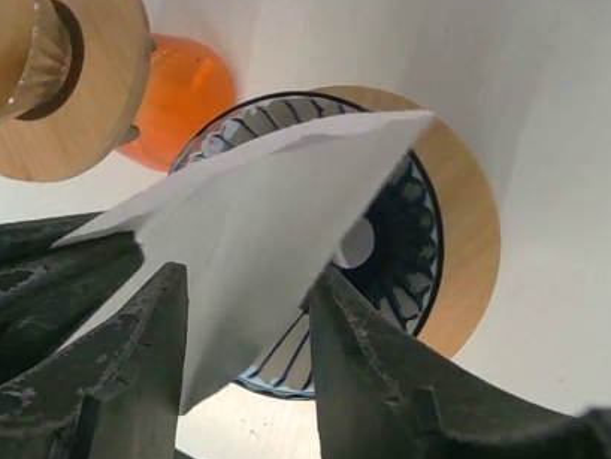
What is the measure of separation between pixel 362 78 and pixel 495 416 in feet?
1.122

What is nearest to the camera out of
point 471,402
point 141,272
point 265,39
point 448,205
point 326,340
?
point 471,402

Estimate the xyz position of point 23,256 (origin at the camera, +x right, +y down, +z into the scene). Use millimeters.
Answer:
(-53, 5, 116)

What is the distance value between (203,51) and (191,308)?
11.34 inches

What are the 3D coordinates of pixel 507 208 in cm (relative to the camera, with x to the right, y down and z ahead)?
(11.1, -1.2, 36.7)

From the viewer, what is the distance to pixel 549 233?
360mm

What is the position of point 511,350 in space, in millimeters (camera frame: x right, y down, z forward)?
(112, 66, 366)

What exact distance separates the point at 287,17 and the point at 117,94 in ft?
0.536

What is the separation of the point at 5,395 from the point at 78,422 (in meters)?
0.017

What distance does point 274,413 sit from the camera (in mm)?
412

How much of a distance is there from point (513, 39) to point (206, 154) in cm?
22.9

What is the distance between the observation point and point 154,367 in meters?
0.096

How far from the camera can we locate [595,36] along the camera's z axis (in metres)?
0.352

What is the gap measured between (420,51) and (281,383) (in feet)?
0.807

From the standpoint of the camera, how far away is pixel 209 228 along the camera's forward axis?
14.2 cm

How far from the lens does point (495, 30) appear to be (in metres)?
0.368

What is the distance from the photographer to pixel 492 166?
36.9 cm

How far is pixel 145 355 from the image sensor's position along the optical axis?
0.298 feet

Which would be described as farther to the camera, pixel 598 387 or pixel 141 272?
pixel 598 387

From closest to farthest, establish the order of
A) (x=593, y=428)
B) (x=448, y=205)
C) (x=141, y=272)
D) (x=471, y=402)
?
1. (x=593, y=428)
2. (x=471, y=402)
3. (x=141, y=272)
4. (x=448, y=205)

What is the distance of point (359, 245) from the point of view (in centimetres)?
19.7

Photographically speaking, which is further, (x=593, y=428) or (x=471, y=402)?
(x=471, y=402)
